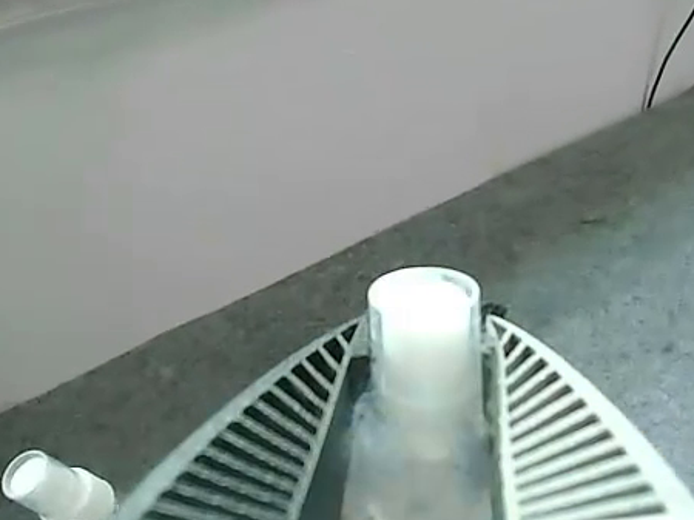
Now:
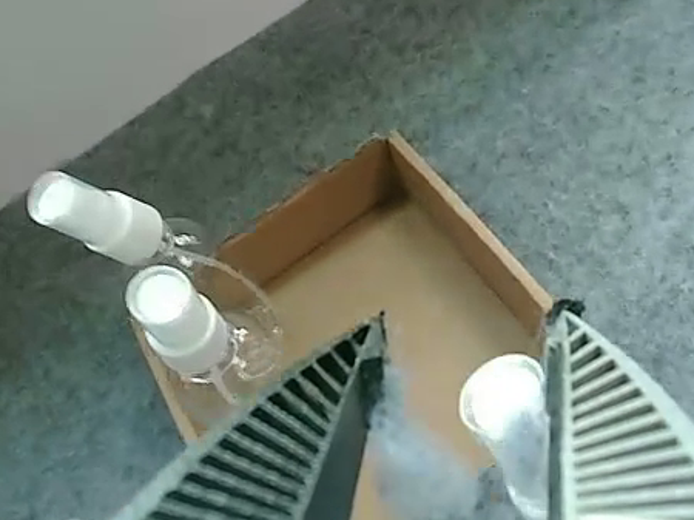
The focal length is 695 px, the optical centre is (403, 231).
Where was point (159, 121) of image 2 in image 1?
[118, 375]
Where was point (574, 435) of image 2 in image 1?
on the gripper
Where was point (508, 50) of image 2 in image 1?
hidden
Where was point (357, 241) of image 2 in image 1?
out of view
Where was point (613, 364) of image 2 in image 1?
on the gripper
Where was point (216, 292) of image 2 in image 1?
out of view
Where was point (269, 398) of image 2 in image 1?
on the gripper
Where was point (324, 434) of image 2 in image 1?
on the gripper
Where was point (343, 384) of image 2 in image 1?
on the gripper
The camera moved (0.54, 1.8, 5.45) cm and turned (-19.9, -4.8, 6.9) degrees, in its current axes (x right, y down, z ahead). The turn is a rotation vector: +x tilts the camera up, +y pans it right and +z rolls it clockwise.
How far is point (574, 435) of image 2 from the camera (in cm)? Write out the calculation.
Same point in image 1: it moves with the camera, so can't triangulate
Depth by eye ≈ 9.4 cm
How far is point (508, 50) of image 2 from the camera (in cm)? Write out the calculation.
Same point in image 1: hidden, so can't triangulate
Depth by eye ≈ 40.8 cm
